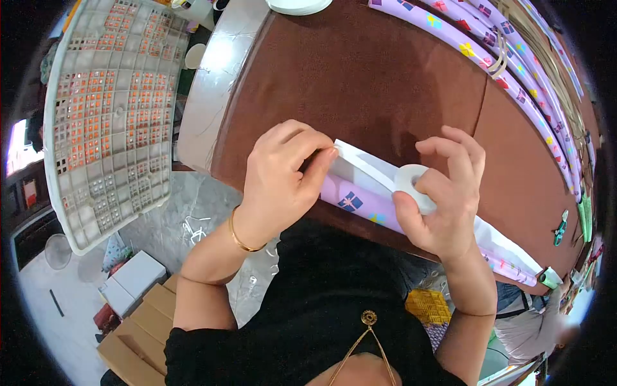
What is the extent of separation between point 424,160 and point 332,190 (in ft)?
0.391

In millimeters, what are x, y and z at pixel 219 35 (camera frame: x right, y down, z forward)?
(-122, -216, 187)

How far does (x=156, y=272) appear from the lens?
1405 millimetres

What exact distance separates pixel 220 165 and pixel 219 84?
0.357 feet

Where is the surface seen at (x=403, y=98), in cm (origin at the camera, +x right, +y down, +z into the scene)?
(11.1, -10.9, 19.1)

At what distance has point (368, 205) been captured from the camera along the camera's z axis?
208 mm

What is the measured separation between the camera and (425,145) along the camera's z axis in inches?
6.32

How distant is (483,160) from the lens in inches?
5.01

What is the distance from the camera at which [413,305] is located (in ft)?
3.188

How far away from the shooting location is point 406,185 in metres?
0.179

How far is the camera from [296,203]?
17.3cm

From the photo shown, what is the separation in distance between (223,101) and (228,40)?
92 millimetres

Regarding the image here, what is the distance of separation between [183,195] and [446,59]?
147.7 centimetres

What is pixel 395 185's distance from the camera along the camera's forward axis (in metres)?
0.183

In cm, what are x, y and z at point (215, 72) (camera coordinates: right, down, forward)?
(-12.4, -15.9, 20.4)

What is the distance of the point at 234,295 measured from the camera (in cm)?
132.9
